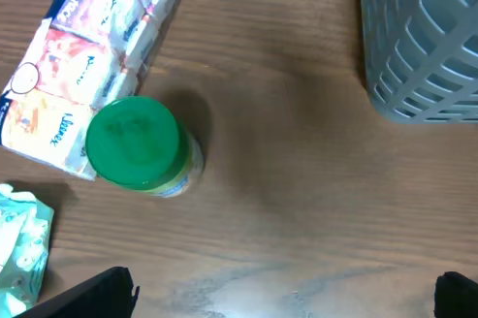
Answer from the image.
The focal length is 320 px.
If the camera wanted to lean toward the teal packet at column 12, row 245, which way would it lean, left or right?
left
Facing the camera, which way do I nudge the green-capped jar so it gets nearer the teal packet at column 12, row 245, my right or left?
right
A stop to keep the green-capped jar from being shoved away by the gripper should go on which side of the green-capped jar, right or left, in the camera's view?
left
